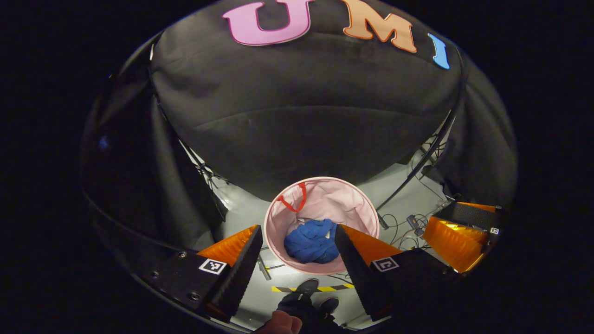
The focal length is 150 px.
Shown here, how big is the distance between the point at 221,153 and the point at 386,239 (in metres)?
1.116

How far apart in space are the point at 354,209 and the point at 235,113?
0.604 metres

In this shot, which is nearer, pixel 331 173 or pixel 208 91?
pixel 208 91

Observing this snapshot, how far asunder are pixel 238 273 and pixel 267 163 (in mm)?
618

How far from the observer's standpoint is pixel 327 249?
0.579 metres

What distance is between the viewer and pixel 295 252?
1.922ft

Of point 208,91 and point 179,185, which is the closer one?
point 208,91

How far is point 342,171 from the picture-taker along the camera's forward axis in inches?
28.85

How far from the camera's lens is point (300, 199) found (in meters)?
0.564

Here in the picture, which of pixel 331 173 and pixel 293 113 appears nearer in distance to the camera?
pixel 293 113

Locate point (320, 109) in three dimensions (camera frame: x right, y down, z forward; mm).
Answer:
(87, -252, 491)

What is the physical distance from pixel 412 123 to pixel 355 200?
1.624 feet

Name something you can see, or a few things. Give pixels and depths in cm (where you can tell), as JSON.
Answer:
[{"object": "round pink laundry hamper", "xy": [357, 204], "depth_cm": 50.6}, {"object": "yellow-black tape strip", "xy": [320, 288]}, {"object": "crumpled blue garment", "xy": [312, 241], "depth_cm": 60.5}]

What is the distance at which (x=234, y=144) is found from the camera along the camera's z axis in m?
0.564

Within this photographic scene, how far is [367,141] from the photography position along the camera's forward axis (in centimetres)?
58.6

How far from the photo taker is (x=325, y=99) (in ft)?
1.506

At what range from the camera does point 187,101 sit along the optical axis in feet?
1.240

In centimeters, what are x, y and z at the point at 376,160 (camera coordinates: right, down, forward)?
(41.4, -5.8, 69.7)
